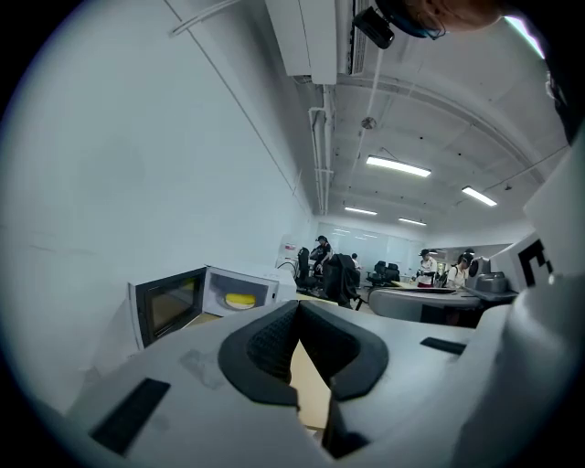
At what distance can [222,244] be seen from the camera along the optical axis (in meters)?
1.015

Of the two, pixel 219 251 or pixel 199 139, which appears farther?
pixel 219 251

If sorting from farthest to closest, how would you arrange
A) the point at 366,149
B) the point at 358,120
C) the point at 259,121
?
the point at 366,149 → the point at 358,120 → the point at 259,121

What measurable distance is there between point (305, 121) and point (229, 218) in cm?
248.4

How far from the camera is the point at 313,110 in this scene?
4.256ft

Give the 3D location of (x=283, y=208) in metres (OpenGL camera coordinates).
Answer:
(-0.173, 0.401, -2.213)

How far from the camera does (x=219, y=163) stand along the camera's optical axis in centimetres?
80.6

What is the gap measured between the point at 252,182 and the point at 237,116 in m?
0.583

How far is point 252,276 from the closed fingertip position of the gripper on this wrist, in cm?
52.1

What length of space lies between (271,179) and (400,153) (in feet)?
9.025

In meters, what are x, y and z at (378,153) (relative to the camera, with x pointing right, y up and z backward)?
(1.818, 1.736, -2.454)

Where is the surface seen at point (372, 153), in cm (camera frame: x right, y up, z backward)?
(173.8, 179.6, -258.1)

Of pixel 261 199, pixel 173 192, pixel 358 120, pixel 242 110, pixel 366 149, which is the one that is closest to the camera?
pixel 173 192

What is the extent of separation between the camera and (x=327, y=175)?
106.64 inches

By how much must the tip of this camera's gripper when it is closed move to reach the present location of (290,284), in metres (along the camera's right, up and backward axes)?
(-0.026, -0.166, -0.458)

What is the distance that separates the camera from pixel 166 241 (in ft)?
1.857

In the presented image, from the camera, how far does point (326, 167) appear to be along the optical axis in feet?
7.954

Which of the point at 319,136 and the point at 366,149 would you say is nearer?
the point at 319,136

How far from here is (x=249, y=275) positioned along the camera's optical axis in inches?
22.53

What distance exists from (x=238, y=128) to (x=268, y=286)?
3.647 feet

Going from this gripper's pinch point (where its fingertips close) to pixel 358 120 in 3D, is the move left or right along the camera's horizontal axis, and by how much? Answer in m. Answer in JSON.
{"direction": "right", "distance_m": 1.135}

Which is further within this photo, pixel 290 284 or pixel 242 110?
pixel 242 110

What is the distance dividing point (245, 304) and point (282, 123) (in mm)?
1960

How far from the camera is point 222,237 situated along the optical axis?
39.36 inches

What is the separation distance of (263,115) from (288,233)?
2.021 m

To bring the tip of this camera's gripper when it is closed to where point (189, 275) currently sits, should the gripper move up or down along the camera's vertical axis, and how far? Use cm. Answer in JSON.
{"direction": "down", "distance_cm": 10.5}

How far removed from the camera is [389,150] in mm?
2283
